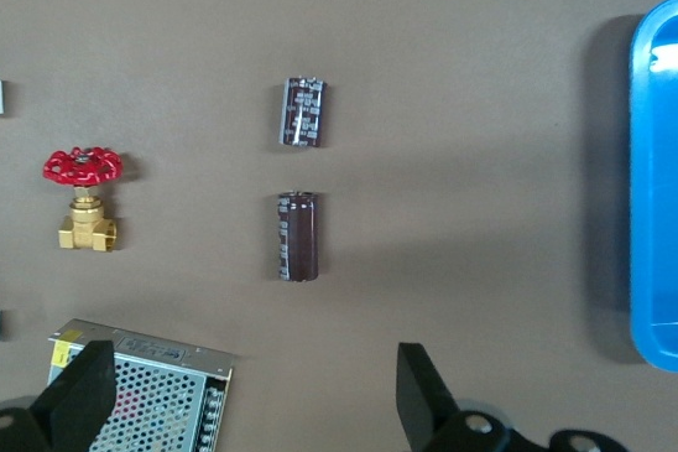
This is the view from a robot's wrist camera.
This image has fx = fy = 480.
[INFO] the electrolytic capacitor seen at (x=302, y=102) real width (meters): 0.026
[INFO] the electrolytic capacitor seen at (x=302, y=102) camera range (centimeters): 32.7
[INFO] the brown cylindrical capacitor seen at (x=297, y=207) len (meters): 0.062
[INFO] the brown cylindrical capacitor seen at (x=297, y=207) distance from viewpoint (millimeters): 335
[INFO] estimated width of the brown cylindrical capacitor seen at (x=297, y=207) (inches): 1.0
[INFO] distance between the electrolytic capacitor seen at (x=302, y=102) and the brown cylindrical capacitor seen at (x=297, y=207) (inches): 2.8
